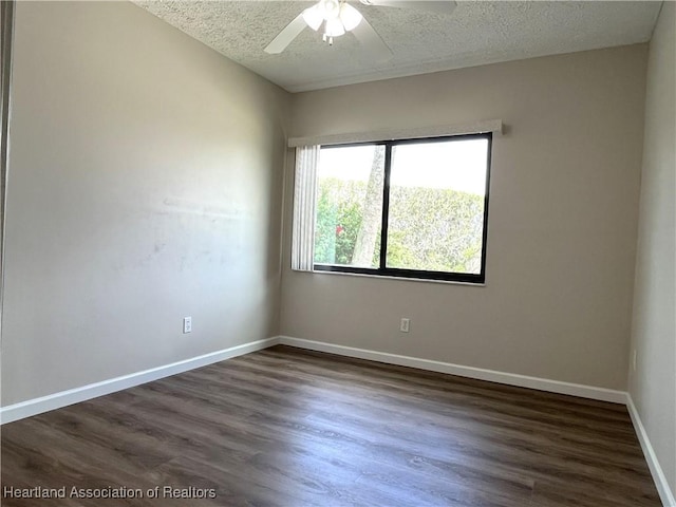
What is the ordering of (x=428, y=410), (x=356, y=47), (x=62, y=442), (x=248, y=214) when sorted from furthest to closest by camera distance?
(x=248, y=214)
(x=356, y=47)
(x=428, y=410)
(x=62, y=442)

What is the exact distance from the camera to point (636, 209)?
306 centimetres

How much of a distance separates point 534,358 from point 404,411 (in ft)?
4.16

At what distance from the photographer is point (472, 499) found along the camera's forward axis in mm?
1822

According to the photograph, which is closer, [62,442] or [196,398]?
[62,442]

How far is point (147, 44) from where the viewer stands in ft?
9.87

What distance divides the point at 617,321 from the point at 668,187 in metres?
1.31

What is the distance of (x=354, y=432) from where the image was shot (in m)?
2.42

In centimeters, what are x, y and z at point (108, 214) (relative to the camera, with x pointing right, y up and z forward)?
(-149, 25, 282)

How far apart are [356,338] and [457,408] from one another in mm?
1400

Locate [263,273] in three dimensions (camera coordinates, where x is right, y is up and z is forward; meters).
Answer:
(-0.73, -0.19, 4.27)

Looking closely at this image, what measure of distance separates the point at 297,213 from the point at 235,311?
1135 millimetres

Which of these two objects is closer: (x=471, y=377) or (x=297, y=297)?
(x=471, y=377)

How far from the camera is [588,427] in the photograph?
263 cm

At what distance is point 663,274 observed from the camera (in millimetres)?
2131

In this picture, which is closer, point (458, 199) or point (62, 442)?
point (62, 442)

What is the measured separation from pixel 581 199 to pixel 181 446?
3.11 metres

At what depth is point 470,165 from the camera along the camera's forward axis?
3.67m

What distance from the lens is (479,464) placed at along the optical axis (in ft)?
6.95

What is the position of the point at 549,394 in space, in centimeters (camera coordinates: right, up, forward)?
(158, -105, 324)

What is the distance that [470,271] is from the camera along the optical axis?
3656 mm

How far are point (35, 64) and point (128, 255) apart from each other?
4.00ft

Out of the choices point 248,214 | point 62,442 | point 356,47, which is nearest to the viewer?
point 62,442
